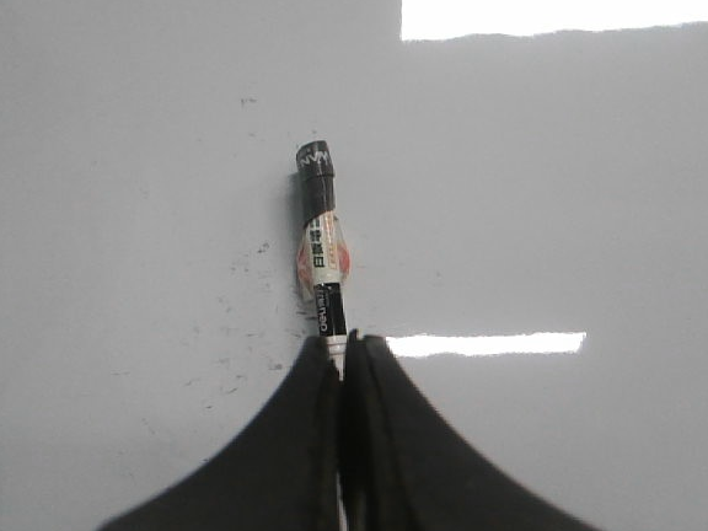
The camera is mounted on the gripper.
Estimate the distance between the camera and the surface at <296, 342>.
Answer:
Roughly 13.4 in.
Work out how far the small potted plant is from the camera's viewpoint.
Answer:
I can't tell, because I don't see any small potted plant.
Let me know the depth of the surface at <197, 181>.
Answer:
Roughly 14.0 in.
At what distance from the camera does the black marker appear?
Answer:
Roughly 12.7 in.
